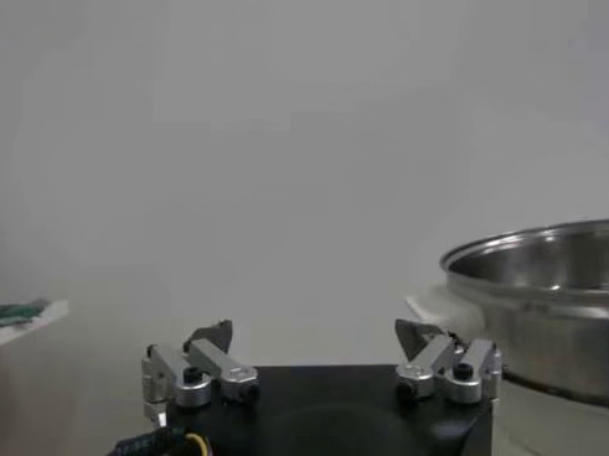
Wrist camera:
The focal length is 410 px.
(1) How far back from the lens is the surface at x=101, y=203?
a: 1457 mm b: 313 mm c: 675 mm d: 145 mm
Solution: c
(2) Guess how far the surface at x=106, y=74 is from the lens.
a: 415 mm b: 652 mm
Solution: b
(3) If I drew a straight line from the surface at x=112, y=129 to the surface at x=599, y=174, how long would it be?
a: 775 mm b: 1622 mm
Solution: a
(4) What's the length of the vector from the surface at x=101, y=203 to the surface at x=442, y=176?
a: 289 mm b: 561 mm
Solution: b
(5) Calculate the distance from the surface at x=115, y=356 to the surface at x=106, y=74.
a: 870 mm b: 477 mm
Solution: b
